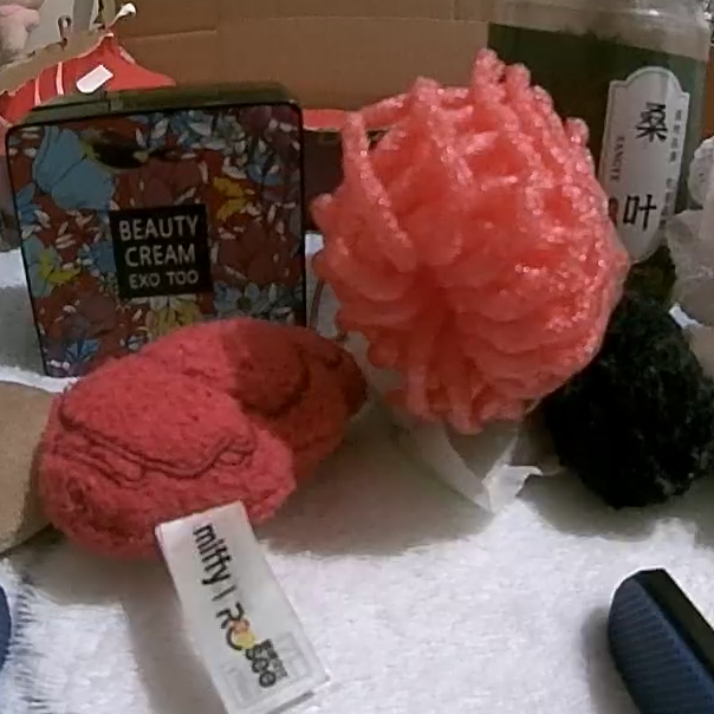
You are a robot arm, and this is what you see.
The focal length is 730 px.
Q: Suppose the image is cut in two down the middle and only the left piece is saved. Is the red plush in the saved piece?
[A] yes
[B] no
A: A
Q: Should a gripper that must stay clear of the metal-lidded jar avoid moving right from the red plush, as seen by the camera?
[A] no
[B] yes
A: B
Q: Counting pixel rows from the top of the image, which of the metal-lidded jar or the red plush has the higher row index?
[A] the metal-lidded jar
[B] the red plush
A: B
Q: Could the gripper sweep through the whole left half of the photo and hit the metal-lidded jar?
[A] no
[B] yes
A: A
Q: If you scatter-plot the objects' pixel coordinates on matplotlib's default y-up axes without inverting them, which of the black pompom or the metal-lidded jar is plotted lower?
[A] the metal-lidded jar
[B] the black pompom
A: A
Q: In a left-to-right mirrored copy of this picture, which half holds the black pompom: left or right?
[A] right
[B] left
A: B
